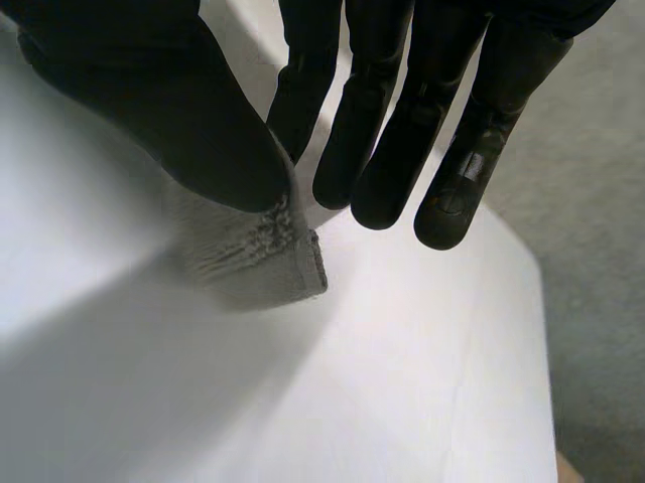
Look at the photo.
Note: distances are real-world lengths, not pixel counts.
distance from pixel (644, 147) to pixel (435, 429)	555 mm
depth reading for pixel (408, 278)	379 mm
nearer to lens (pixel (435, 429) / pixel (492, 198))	pixel (435, 429)
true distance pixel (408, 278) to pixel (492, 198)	391 mm
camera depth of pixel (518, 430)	351 mm
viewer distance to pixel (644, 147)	572 mm
